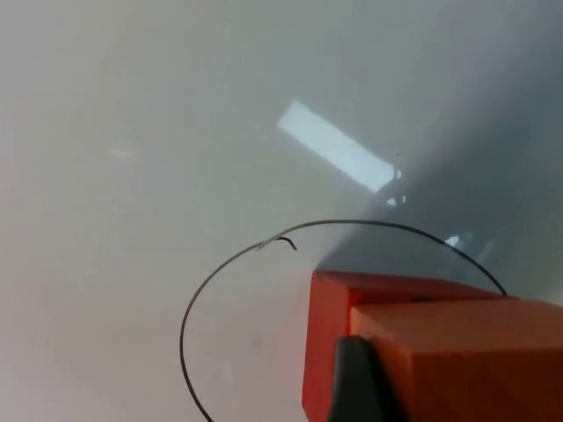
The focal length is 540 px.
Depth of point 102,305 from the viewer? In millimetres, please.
Roughly 181mm

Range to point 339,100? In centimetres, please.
Roughly 19.1cm

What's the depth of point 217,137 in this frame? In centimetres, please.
Roughly 18.5cm

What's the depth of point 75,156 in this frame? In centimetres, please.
Roughly 18.0cm

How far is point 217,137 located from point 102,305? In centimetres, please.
Roughly 6.9cm

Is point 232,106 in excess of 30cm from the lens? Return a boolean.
False

